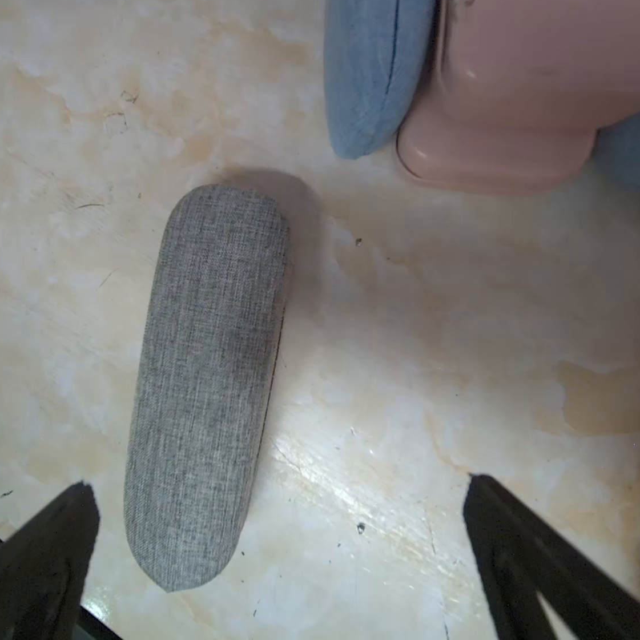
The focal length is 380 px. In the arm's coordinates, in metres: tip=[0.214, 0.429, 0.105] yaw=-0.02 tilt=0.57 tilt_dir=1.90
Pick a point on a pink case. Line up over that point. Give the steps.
Pink case: pixel (564, 73)
Where the gripper would land: (326, 415)
Gap right in the picture ≈ 0.078 m
Gap up in the picture ≈ 0.113 m
Picture right, in the arm's axes = (cos(yaw), sin(yaw)) = (cos(-0.02), sin(-0.02)) = (1.000, -0.020)
Picture up, in the arm's axes = (-sin(yaw), cos(yaw)) = (0.020, 1.000)
Move = gap right · picture right + gap up · picture up = 0.078 · (1.000, -0.020) + 0.113 · (0.020, 1.000) = (0.080, 0.111) m
Goal = tip + move = (0.214, 0.429) + (0.080, 0.111) = (0.294, 0.540) m
Length of the move = √(0.080² + 0.111²) = 0.137 m
Lined up before moving (within 0.02 m)? 0.137 ≥ 0.02, so no
